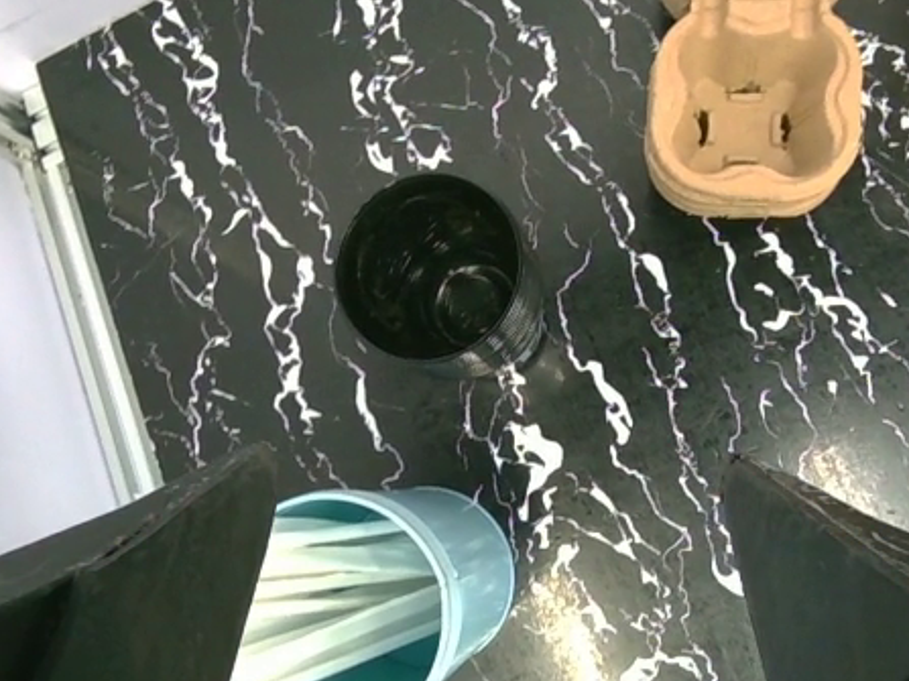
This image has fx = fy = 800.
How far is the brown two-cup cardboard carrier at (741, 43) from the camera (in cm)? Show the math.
Real size ≈ 9.8 cm
Edge pixels: (664, 42), (857, 47)
Size in pixels = √((857 − 664)² + (47 − 42)²) = 193 px
Distance from the camera = focal length × real size ÷ size in pixels = 800 × 9.8 ÷ 193 = 40.6 cm
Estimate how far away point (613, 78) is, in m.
0.502
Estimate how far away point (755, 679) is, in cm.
43.8
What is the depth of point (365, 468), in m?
0.496
